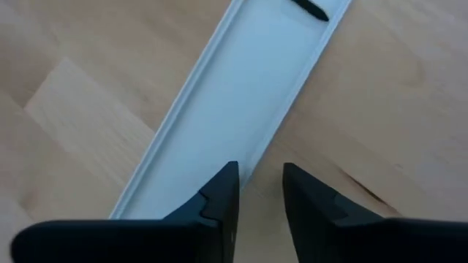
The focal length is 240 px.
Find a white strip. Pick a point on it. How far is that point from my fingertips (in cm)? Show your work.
Where the fingertips would meet: at (259, 172), depth ≈ 10.9 cm
White strip: at (264, 50), depth ≈ 12.1 cm
Forward = object depth - fingertip depth = 12.1 - 10.9 = 1.2 cm
Right of the fingertips ≈ 0.4 cm
Down from the fingertips ≈ -6.0 cm
Distance = sqrt(forward^2 + right^2 + down^2) = sqrt(1.2^2 + 0.4^2 + (-6.0)^2) = 6.1 cm
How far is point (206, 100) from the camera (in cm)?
12.6
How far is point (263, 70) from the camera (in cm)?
12.0
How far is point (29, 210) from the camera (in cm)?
14.5
